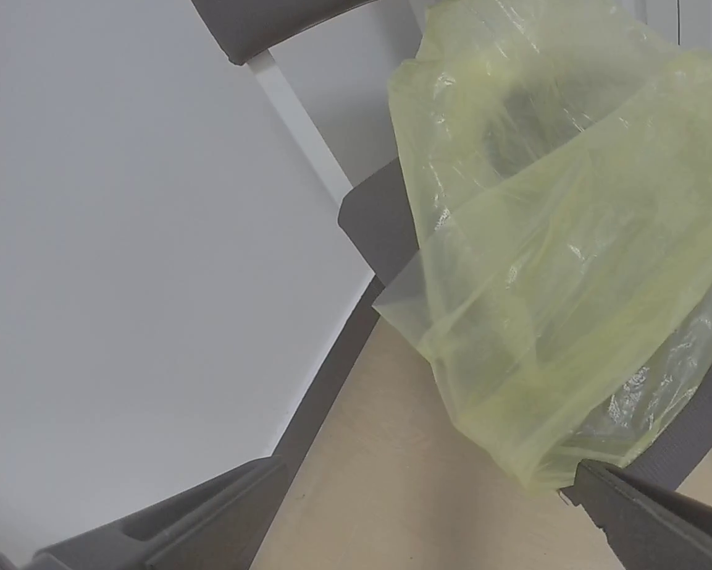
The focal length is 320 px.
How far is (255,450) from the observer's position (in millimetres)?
608

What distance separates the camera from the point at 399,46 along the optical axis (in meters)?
0.688

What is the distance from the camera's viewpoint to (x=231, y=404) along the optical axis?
57.1 centimetres

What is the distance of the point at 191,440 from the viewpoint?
1.676 ft

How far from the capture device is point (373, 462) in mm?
598

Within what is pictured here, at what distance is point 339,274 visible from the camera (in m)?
0.729

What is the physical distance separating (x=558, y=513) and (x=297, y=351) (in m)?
0.574

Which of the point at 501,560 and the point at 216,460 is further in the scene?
the point at 216,460

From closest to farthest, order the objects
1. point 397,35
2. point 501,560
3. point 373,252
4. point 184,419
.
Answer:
point 373,252 < point 501,560 < point 184,419 < point 397,35

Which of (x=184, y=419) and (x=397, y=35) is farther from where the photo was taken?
(x=397, y=35)

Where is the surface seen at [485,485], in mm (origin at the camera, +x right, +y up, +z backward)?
(208, -345, -454)

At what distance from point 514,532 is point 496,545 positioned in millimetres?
36

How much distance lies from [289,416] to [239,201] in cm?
43.9

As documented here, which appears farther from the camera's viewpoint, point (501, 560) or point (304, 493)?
point (304, 493)

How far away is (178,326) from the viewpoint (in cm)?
49.6

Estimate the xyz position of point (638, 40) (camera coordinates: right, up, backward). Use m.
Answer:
(0.214, 0.211, -0.158)

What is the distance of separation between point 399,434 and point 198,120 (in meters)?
0.667

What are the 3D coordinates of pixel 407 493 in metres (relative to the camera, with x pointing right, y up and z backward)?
(0.081, -0.387, -0.520)

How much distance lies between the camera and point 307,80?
0.565 metres

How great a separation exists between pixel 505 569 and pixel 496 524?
0.077 meters

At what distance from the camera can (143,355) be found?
18.00 inches

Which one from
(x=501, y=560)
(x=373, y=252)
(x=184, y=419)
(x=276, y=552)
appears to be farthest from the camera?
(x=276, y=552)

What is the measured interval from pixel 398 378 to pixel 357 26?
79.1 centimetres
